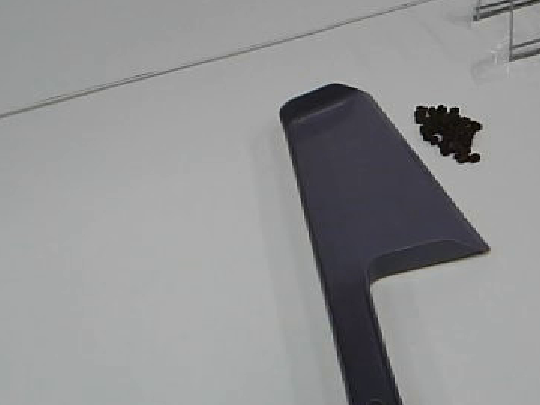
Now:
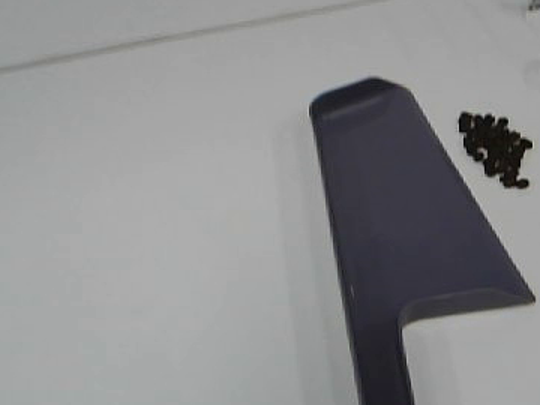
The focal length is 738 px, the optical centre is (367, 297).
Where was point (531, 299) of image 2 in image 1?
[486, 248]
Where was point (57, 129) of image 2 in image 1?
[58, 155]
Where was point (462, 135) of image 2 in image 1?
[419, 125]
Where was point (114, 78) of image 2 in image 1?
[107, 110]
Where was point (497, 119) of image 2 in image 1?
[449, 109]
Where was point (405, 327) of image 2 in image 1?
[373, 283]
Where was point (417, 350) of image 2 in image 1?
[385, 300]
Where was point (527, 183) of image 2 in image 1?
[478, 157]
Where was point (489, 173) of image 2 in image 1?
[444, 153]
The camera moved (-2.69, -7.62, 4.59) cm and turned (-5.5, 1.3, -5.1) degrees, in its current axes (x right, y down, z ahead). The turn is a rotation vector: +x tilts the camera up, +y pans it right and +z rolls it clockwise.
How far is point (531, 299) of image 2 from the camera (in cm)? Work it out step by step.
Match in image 1: (486, 248)
Lens distortion: small
Corrected for the turn = (486, 248) rotated by (5.5, -1.3, 5.1) degrees = (477, 187)
Parallax in y = 187 - 299 = -112 px
Pixels from centre = 187 - 297 = -110 px
Depth = (focal length * move down - pixels from centre * move ahead) / parallax = (738 * (-7.62) - (-110) * 4.59) / (-112) = (-5623.56 - (-504.9)) / (-112) = -5118.66 / (-112) = 45.7 cm
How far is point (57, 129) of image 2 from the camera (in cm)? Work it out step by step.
Match in image 1: (58, 155)
Lens distortion: small
Corrected for the turn = (58, 155) rotated by (5.5, -1.3, 5.1) degrees = (48, 49)
Parallax in y = 49 - 129 = -80 px
Pixels from centre = 49 - 297 = -248 px
Depth = (focal length * move down - pixels from centre * move ahead) / parallax = (738 * (-7.62) - (-248) * 4.59) / (-80) = (-5623.56 - (-1138.32)) / (-80) = -4485.24 / (-80) = 56.1 cm
